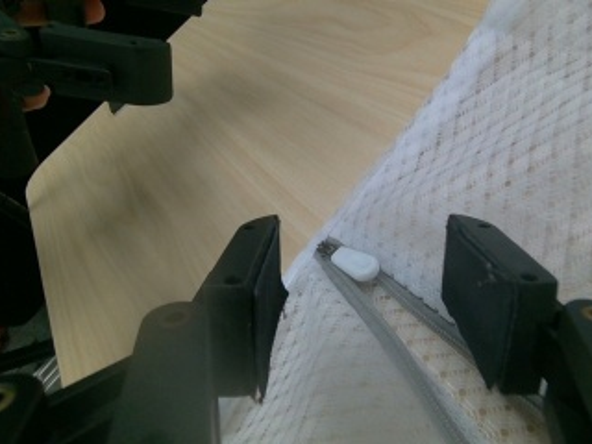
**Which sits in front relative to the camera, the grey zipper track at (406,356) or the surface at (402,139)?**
grey zipper track at (406,356)

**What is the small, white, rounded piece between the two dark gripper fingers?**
a zipper pull

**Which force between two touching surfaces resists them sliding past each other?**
friction

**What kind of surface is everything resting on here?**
light wood-grain tabletop

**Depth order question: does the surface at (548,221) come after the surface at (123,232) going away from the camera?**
no

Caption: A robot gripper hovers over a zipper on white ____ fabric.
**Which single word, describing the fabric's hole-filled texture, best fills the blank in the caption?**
mesh

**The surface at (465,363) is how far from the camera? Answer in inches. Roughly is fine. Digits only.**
5

